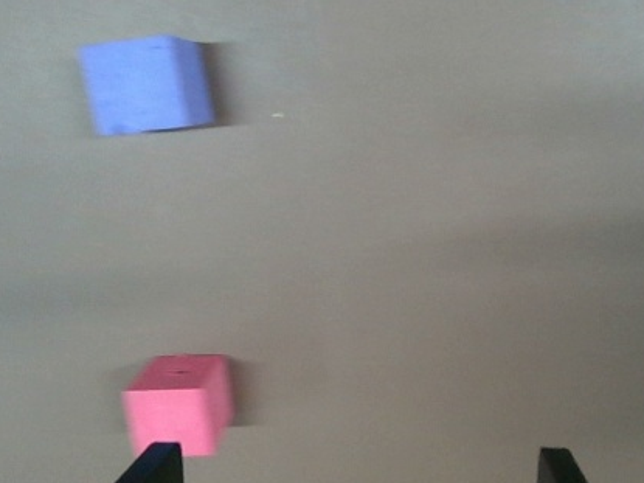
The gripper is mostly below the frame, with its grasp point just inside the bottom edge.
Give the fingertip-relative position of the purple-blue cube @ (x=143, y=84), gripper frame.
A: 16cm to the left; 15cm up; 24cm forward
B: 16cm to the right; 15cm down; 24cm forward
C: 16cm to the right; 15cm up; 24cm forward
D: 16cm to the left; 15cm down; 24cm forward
A
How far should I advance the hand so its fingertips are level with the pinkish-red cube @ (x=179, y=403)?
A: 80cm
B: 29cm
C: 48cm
B
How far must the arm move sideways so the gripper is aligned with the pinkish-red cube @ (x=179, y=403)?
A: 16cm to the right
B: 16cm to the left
B
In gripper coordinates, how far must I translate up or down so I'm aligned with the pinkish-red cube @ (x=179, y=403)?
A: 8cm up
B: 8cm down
B
